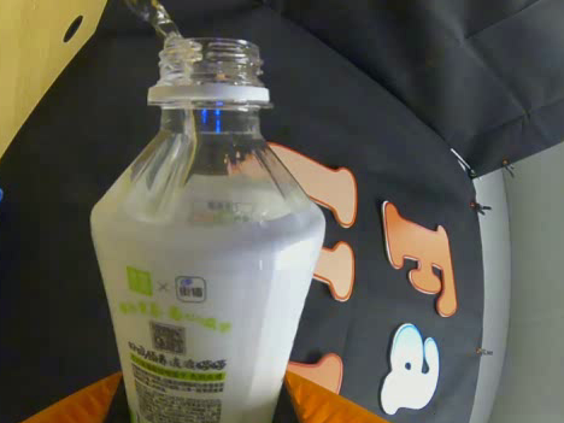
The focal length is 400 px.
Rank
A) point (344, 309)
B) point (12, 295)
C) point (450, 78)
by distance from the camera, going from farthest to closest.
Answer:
point (450, 78) > point (344, 309) > point (12, 295)

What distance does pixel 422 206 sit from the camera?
3.460ft

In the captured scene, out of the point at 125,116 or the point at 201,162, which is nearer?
the point at 201,162

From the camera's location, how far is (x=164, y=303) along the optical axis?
76mm

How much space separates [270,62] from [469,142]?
101.7cm

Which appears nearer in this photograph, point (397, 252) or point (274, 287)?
point (274, 287)

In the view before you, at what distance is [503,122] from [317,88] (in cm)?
93.6

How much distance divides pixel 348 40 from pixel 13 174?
91.7 cm

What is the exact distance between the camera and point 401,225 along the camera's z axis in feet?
3.09

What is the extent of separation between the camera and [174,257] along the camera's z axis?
7.2 cm

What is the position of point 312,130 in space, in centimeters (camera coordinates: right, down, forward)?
(7.0, -19.3, 80.9)

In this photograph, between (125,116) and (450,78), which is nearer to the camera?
(125,116)

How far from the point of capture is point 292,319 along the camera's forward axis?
0.308ft

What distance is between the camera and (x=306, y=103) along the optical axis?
82.7 cm

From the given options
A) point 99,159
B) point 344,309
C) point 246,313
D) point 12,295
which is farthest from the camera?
point 344,309

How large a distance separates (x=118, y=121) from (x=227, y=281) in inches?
21.93

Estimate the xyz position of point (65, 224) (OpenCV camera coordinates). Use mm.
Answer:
(-290, 22, 465)

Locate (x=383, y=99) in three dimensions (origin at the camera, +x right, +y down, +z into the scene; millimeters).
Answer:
(312, -364, 1073)

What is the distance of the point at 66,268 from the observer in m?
0.45

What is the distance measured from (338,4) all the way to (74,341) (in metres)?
1.02

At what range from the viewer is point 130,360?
90 mm

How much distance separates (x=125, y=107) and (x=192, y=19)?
0.30 metres

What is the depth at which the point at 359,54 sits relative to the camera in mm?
1020
